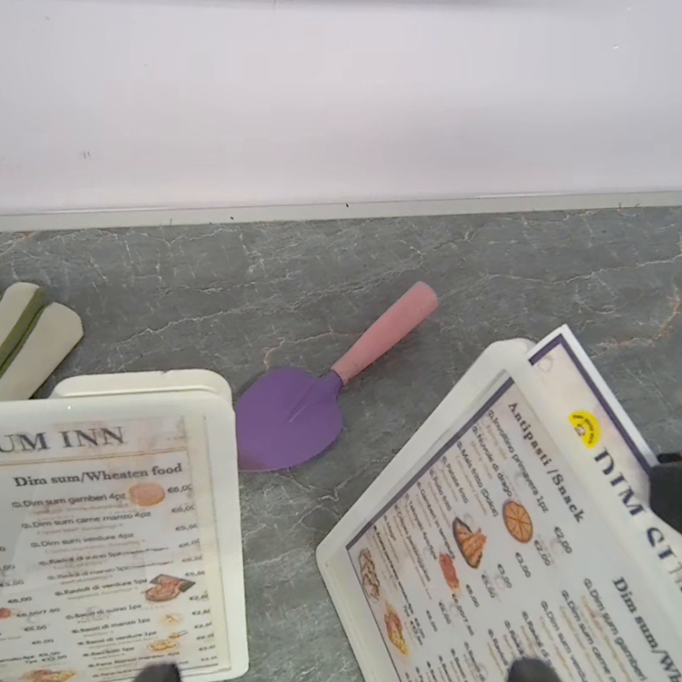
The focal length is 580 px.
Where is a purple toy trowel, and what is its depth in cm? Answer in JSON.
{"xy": [287, 413], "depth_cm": 43.9}
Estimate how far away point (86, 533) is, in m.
0.236
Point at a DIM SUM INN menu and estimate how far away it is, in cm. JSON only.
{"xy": [18, 538], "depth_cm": 23.1}
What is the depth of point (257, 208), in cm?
55.3
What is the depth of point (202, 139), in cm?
49.7
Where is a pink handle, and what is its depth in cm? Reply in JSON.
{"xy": [419, 302], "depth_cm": 47.3}
